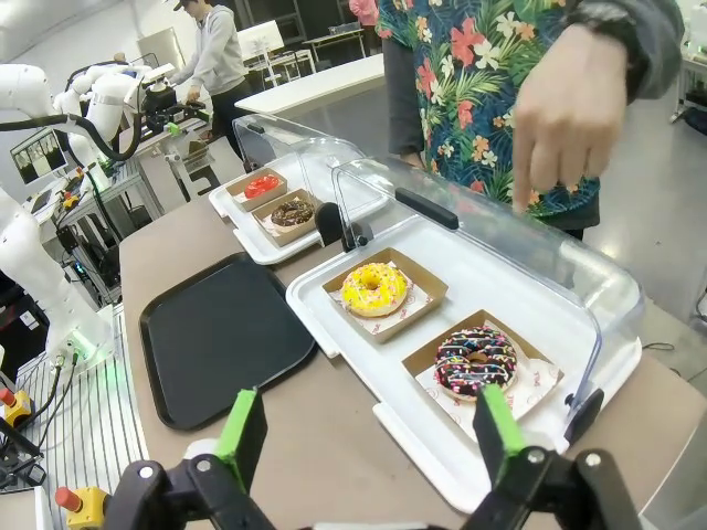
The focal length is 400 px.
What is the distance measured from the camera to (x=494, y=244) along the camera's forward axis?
344 mm

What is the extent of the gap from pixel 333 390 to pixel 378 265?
0.648ft

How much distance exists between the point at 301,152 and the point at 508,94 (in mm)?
354

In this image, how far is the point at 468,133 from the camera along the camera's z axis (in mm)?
620

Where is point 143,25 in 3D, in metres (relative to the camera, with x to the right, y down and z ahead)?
(-2.525, -2.963, 3.636)

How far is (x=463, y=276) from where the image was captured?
22.91 inches

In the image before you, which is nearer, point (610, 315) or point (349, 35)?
point (610, 315)

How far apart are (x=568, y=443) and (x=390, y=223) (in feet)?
1.499

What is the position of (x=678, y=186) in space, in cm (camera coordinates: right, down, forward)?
(197.7, -53.2, 180.6)

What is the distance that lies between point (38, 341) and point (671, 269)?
2.905m

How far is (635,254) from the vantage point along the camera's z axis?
1.544 meters

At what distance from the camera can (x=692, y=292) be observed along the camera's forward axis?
1.289 meters

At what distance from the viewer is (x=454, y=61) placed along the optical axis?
0.556 metres

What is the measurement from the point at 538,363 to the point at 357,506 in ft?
0.827

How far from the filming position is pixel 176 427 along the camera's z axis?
0.476 meters

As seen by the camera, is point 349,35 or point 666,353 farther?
point 349,35

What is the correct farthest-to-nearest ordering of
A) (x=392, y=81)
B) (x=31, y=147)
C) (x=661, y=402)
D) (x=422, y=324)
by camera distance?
(x=31, y=147) > (x=392, y=81) > (x=422, y=324) > (x=661, y=402)

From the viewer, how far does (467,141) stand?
2.073 ft

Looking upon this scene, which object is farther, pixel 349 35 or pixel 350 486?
pixel 349 35

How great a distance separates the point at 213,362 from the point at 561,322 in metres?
0.499

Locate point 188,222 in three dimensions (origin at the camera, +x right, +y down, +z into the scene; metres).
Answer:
(-0.436, -0.134, 0.984)

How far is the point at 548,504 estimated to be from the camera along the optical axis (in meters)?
0.083

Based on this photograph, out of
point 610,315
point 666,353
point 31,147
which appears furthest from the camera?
point 31,147
